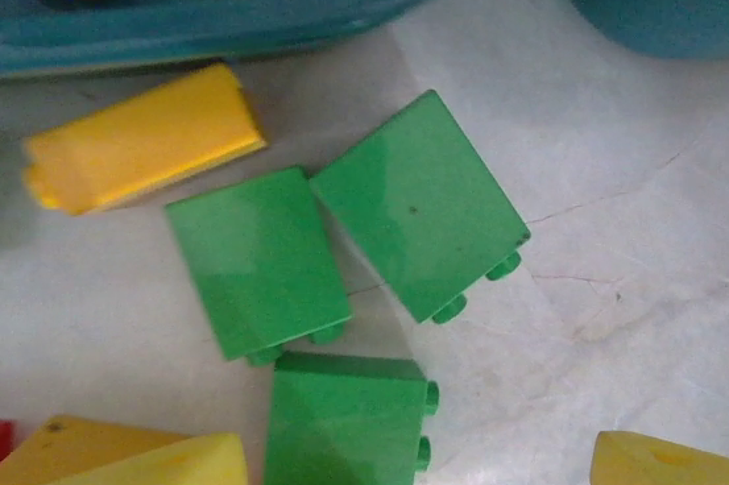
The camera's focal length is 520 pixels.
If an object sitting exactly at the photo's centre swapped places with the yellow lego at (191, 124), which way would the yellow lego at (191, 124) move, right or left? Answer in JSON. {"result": "right"}
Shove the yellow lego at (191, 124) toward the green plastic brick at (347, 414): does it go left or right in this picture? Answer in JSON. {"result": "right"}
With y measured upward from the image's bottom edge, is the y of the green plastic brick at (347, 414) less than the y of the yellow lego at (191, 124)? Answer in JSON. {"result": "yes"}
